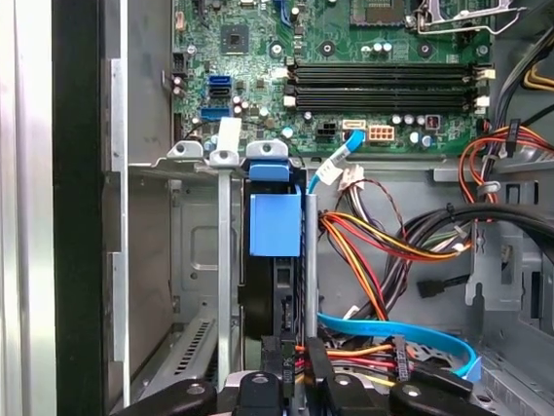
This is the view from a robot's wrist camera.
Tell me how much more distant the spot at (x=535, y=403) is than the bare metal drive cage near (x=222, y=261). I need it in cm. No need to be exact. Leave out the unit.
6
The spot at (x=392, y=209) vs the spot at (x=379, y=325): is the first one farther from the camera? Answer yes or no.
Yes.
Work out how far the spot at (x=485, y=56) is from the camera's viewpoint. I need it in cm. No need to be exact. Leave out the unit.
30
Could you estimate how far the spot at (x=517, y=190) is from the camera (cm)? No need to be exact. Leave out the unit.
26
